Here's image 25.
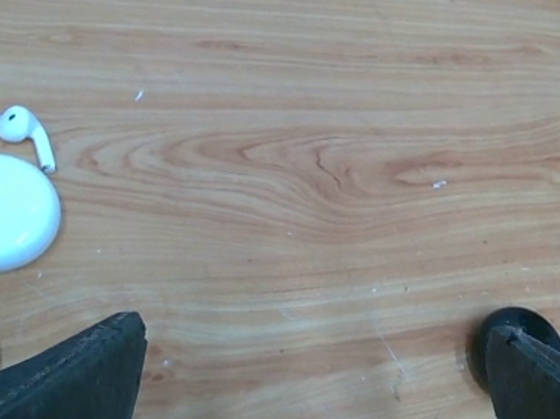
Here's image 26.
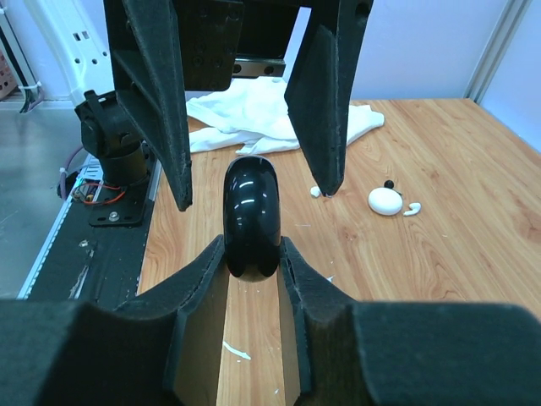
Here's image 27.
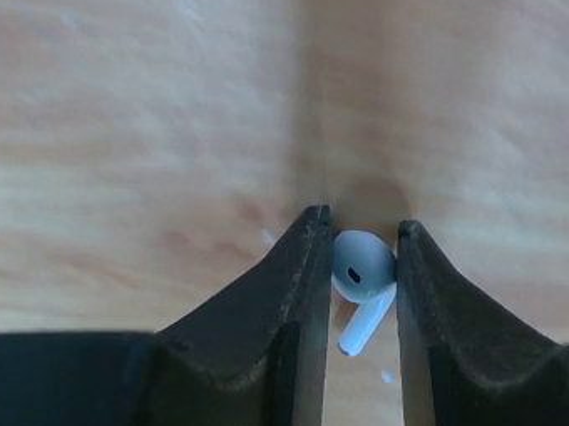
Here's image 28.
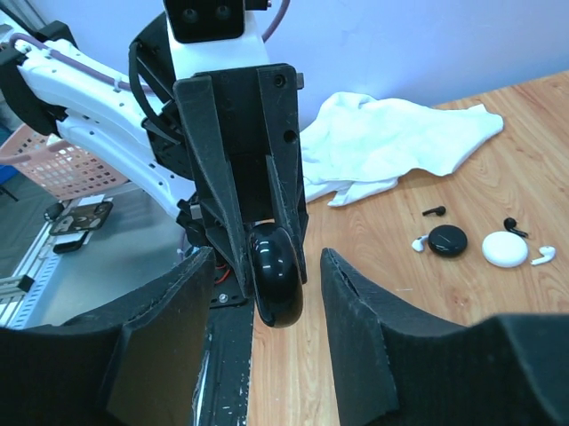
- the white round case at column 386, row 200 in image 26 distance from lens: 48 cm
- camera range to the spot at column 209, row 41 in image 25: 33 cm
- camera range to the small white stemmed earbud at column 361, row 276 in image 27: 15 cm
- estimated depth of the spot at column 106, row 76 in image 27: 14 cm
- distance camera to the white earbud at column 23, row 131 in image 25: 27 cm
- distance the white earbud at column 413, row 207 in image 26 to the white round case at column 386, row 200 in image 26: 5 cm
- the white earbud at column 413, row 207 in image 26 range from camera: 49 cm
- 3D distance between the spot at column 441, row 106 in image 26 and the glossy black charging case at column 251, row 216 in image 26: 80 cm
